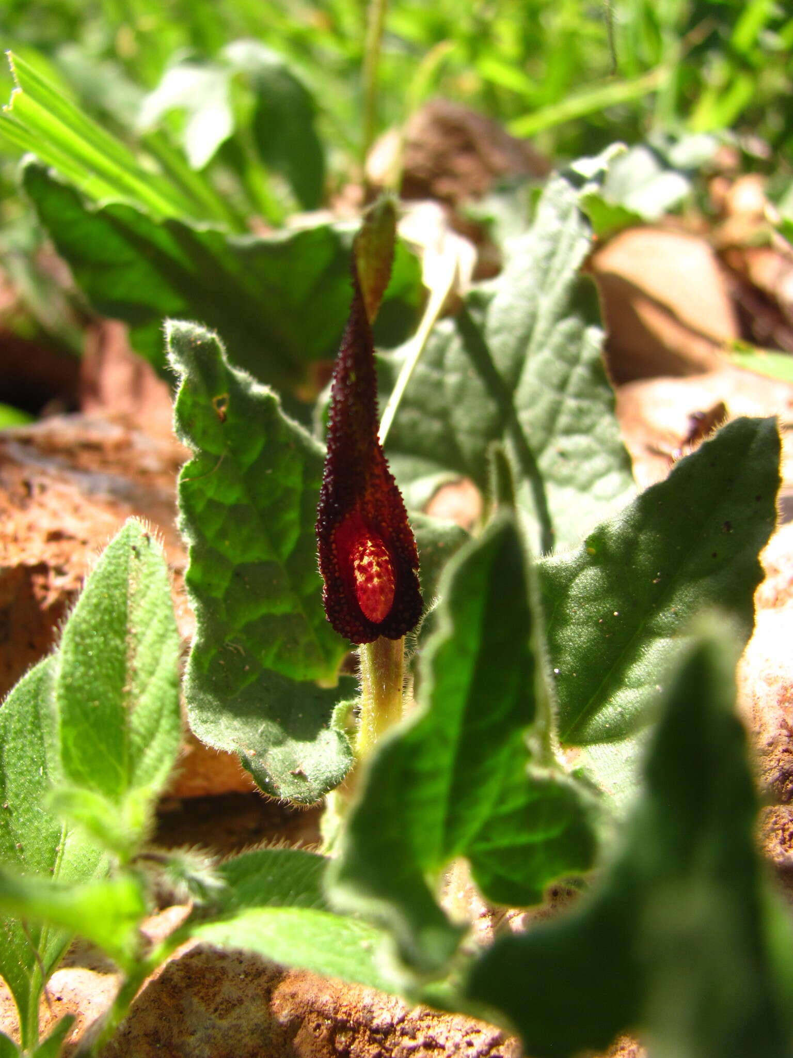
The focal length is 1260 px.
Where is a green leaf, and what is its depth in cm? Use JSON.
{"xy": [253, 577], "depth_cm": 10.4}
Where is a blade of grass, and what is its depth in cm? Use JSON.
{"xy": [590, 102], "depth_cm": 17.3}
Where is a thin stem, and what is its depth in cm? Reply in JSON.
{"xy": [417, 346], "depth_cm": 11.3}
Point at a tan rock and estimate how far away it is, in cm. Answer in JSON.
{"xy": [453, 153], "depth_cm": 17.8}
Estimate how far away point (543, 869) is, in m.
0.085
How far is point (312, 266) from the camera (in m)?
0.136
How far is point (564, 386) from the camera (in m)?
0.120
